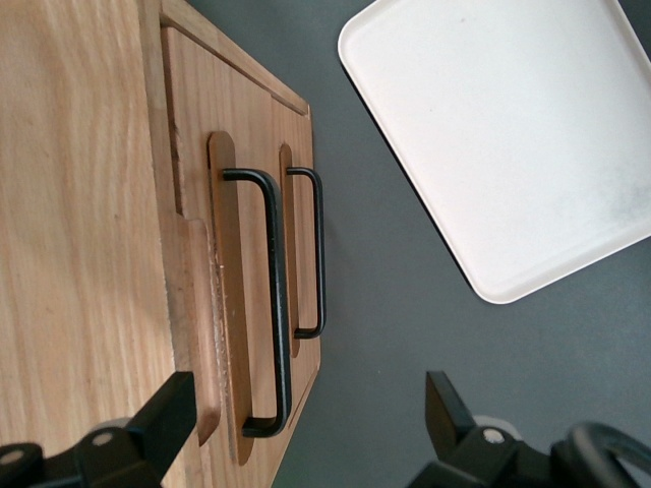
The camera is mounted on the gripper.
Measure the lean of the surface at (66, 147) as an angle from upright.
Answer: 87 degrees
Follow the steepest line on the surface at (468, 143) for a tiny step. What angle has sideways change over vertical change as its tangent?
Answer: 89 degrees
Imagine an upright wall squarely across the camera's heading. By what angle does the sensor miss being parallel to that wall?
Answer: 75 degrees
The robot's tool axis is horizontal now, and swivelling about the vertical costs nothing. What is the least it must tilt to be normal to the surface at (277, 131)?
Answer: 2 degrees
